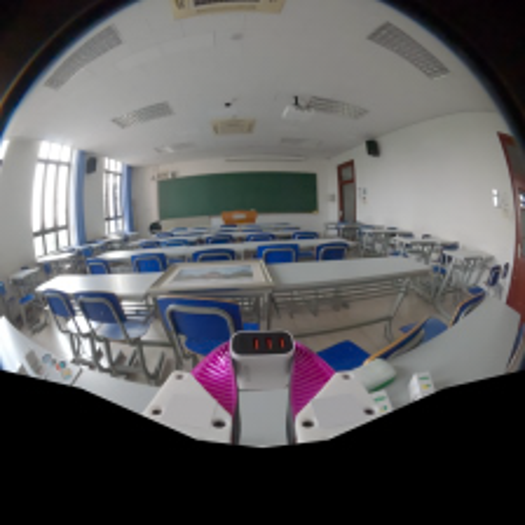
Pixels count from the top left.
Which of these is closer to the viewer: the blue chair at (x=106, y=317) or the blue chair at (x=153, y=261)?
The blue chair at (x=106, y=317)
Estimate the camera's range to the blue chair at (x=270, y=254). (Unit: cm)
180cm
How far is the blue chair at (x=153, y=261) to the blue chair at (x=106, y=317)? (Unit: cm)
96cm
